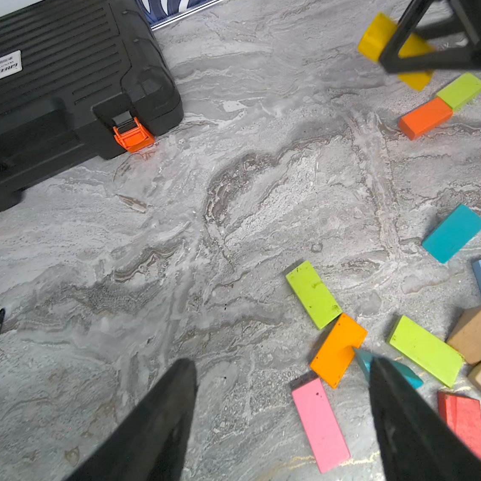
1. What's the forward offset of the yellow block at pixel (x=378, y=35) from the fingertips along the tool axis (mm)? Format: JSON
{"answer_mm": 204}
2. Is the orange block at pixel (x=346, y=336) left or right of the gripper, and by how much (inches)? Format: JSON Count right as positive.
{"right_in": 2.4}
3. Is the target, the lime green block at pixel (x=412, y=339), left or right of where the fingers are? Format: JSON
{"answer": "right"}
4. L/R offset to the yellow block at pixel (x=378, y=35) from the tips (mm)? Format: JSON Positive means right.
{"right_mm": 77}
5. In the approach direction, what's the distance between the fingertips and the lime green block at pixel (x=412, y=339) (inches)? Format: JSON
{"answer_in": 5.0}
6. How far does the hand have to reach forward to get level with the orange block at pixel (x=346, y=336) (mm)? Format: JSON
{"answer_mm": 133}
